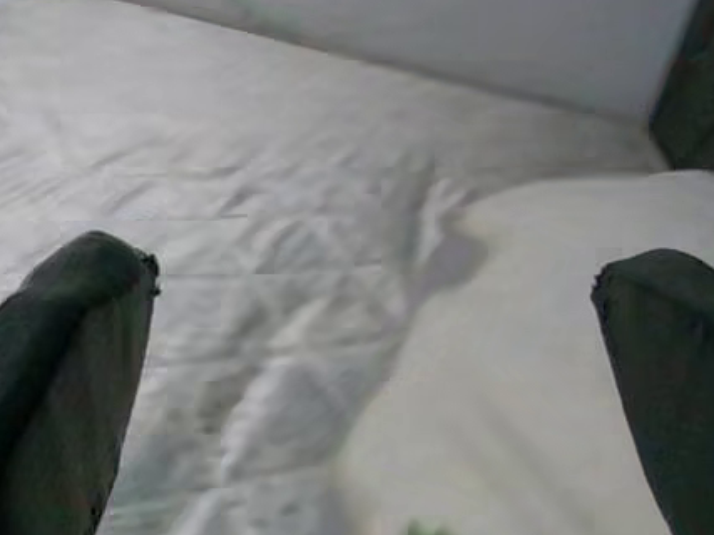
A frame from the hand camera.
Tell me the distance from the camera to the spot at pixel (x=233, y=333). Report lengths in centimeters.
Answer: 47.9 cm or so.
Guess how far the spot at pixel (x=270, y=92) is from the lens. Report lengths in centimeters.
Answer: The depth is 98.6 cm.
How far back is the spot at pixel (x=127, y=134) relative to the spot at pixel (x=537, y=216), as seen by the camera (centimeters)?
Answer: Around 34.0 cm, I think.
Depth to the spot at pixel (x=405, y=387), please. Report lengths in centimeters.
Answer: 30.5 cm from the camera.
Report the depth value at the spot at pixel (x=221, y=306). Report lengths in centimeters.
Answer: Maybe 50.3 cm.
